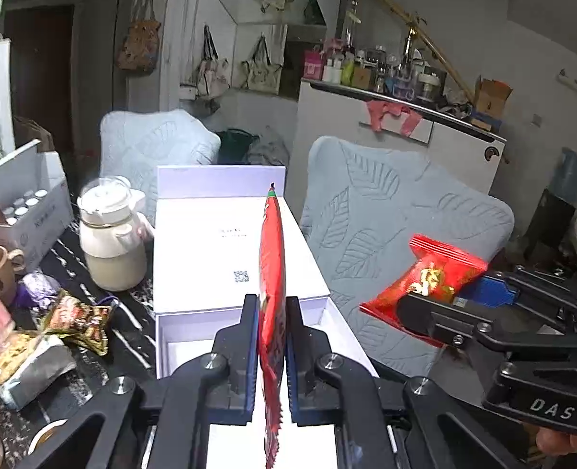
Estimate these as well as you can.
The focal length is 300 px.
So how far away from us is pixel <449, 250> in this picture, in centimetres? Approx. 15.1 centimetres
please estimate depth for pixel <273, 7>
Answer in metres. Approx. 1.969 metres
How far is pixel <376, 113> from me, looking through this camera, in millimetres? Approx. 1350 millimetres
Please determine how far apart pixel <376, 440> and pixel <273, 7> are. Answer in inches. Approx. 108.6 inches
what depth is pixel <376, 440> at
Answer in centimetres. Approx. 5.1 centimetres
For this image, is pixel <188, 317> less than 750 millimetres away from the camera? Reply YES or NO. YES
